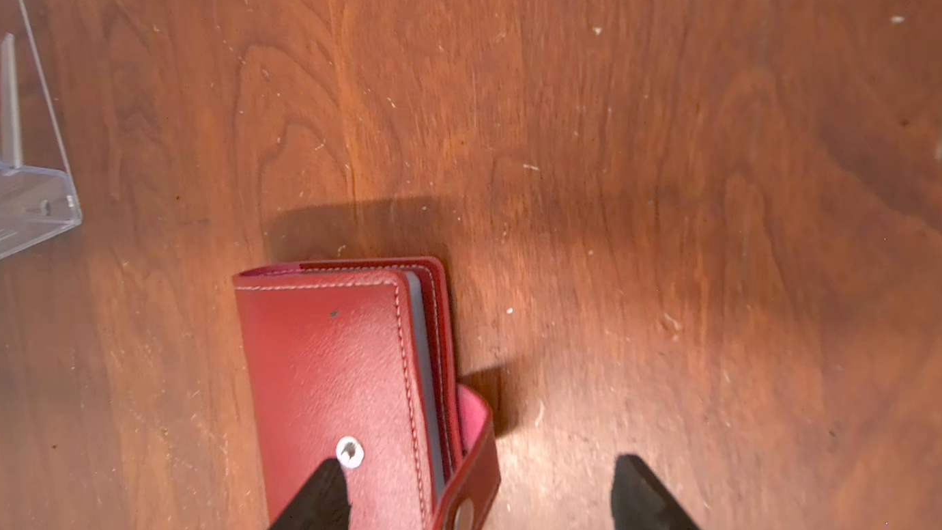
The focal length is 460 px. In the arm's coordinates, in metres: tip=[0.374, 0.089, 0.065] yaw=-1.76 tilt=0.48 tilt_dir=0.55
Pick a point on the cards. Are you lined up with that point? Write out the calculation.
Cards: at (426, 375)
Spot straight below the gripper: (532, 367)
Gap right in the picture ≈ -0.027 m
Gap up in the picture ≈ 0.003 m
Picture right, in the arm's axes = (cos(yaw), sin(yaw)) = (cos(-1.76), sin(-1.76)) = (-0.188, -0.982)
Picture up, in the arm's axes = (-sin(yaw), cos(yaw)) = (0.982, -0.188)
Move = gap right * picture right + gap up * picture up = -0.027 * (-0.188, -0.982) + 0.003 * (0.982, -0.188) = (0.008, 0.026) m
Goal = tip + move = (0.374, 0.089) + (0.008, 0.026) = (0.382, 0.115) m
Length of the move = sqrt(0.008^2 + 0.026^2) = 0.027 m
Lined up (within 0.02 m)? 0.027 >= 0.02, so no
